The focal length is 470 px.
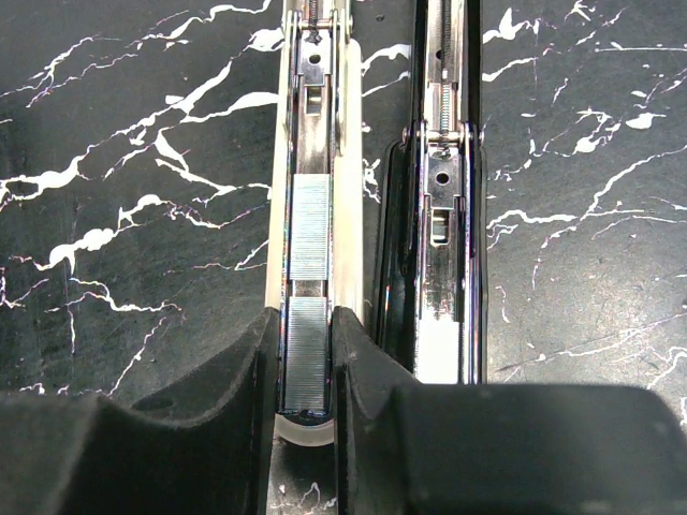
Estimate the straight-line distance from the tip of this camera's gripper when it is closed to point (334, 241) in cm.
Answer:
2.6

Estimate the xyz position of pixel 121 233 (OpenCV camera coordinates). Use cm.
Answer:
(-9.0, -1.0, 18.5)

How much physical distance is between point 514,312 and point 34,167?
0.203m

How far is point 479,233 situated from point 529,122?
0.062 m

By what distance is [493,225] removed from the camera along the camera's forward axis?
0.172 metres

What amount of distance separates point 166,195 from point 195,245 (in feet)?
0.081

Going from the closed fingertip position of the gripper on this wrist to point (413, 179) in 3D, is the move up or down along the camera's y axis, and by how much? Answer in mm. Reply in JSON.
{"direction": "up", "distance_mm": 44}

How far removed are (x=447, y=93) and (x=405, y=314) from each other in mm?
75

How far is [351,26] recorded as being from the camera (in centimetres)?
17.5

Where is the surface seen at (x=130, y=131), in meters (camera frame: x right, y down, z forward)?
(-0.090, -0.053, 0.193)

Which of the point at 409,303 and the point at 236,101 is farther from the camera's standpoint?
the point at 236,101

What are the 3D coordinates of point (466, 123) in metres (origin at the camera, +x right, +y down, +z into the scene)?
(0.039, -0.043, 0.151)

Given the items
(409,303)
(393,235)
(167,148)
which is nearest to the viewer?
(409,303)

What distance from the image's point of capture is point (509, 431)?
33 millimetres

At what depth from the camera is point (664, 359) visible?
0.158 meters

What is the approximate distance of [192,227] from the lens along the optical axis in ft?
0.598

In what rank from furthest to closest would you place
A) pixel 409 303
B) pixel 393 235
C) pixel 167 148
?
pixel 167 148 > pixel 393 235 > pixel 409 303

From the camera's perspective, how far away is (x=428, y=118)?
0.154m

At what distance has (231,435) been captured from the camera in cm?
6.1

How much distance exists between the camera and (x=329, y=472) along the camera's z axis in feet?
0.527

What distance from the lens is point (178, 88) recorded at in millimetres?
195

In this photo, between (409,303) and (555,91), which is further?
(555,91)

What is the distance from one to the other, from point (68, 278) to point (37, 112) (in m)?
0.078

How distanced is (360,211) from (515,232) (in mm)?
58

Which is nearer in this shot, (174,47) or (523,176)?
(523,176)

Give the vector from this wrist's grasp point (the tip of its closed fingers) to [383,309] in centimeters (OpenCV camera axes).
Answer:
(2.6, -0.1, 1.1)

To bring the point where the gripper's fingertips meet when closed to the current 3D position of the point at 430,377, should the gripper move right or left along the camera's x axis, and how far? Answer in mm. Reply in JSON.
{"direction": "right", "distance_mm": 37}
